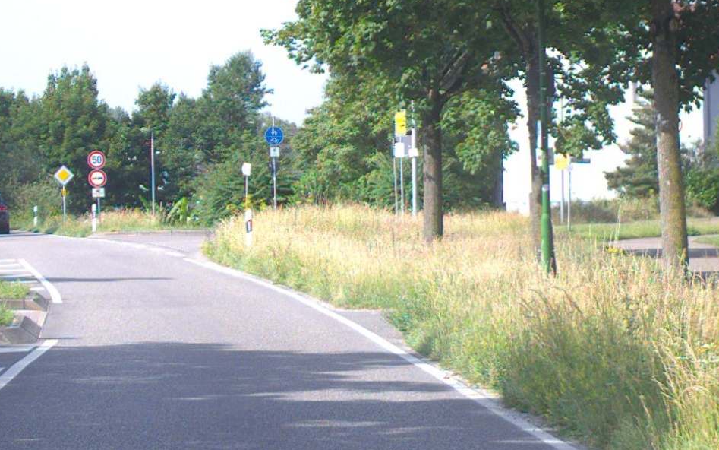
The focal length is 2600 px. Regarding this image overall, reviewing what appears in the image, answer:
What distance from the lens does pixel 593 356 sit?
17.1 meters

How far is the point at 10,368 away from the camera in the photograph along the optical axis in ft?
74.6

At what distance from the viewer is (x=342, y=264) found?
41062mm

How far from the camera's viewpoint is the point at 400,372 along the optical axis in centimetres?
2293

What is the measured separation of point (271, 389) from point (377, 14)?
13.6 metres

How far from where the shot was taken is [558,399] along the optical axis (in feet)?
57.5

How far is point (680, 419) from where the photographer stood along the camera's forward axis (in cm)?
1466

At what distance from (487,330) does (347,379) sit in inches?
50.7

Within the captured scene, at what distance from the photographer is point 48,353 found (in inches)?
988

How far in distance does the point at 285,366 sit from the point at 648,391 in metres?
8.27

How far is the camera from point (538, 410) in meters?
18.6

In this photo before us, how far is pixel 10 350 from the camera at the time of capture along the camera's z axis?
25.0 m

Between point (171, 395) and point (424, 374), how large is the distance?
124 inches

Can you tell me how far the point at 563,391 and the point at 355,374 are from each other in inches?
208

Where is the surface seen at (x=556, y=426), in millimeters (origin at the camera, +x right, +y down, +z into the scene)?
(1342, 1370, 17839)

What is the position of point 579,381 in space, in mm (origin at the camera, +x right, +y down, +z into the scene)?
(1426, 1008, 16933)

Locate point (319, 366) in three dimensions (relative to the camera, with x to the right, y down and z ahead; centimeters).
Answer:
(-36, 127, 2343)
